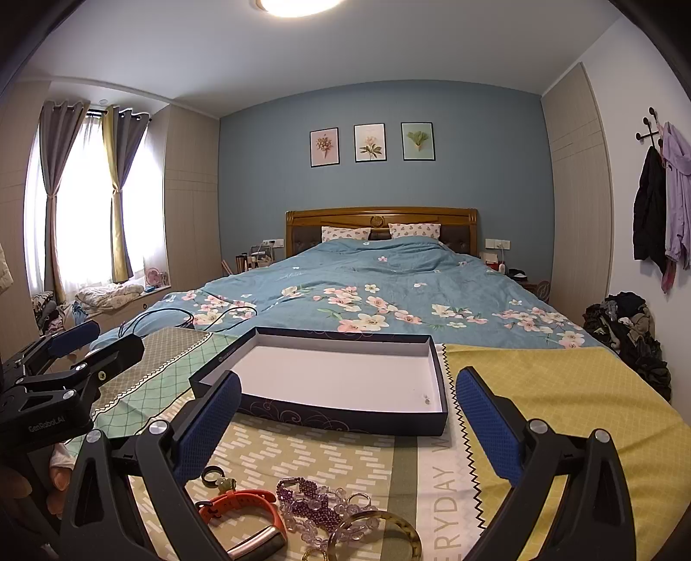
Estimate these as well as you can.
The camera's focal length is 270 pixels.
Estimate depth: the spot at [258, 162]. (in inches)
98.4 inches
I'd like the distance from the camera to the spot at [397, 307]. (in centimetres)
90.6 centimetres
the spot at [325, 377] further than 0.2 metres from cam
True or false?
True
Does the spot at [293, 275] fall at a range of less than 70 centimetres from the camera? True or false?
False
